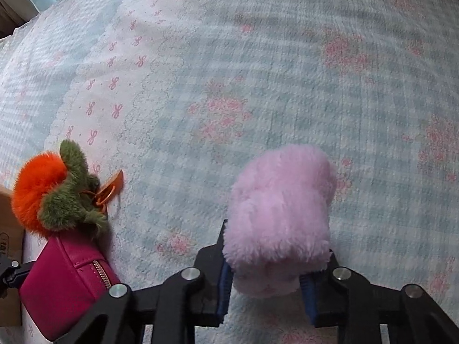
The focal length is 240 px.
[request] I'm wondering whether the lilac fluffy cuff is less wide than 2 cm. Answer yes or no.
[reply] No.
